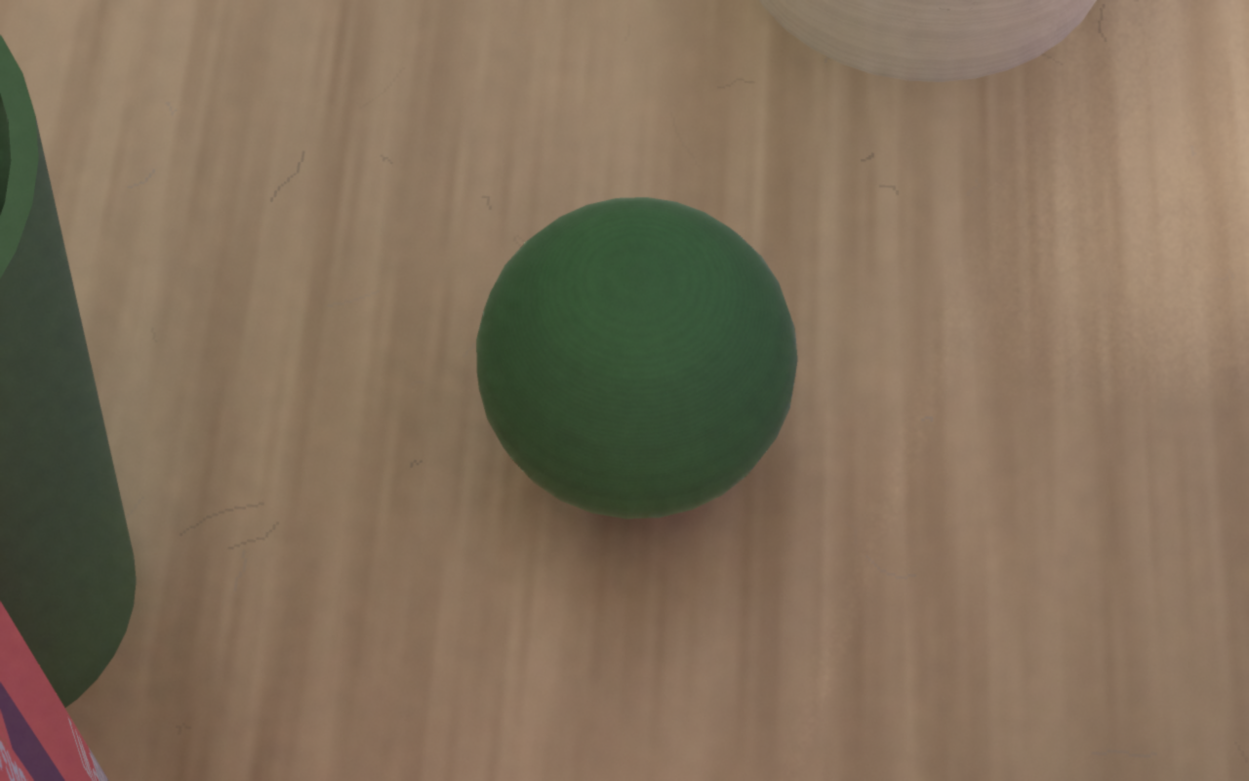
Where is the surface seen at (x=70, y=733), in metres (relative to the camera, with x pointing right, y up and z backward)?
(-0.059, -0.036, -0.244)

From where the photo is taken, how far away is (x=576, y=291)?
0.32 m

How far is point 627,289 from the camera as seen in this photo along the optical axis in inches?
12.56

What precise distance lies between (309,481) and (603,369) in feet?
0.21

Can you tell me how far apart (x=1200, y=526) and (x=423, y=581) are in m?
0.12

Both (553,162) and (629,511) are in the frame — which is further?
(553,162)

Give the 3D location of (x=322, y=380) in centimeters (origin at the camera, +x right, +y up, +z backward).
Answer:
(-4.8, 0.2, -36.6)

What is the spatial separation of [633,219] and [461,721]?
0.08 m

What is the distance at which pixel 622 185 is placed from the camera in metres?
0.38

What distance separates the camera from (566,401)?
32.0 centimetres

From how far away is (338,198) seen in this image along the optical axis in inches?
15.07

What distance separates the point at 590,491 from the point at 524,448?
11 millimetres

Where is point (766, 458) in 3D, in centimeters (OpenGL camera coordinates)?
(2.2, -1.1, -36.0)

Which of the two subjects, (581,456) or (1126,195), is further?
(1126,195)

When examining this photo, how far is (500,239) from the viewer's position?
379 mm

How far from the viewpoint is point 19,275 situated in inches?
9.82

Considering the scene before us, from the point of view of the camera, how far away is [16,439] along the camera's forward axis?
26.9 cm

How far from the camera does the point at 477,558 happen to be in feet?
1.15

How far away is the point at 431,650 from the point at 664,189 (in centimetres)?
9.0

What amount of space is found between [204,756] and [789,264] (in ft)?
0.40

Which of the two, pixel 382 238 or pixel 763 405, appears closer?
pixel 763 405
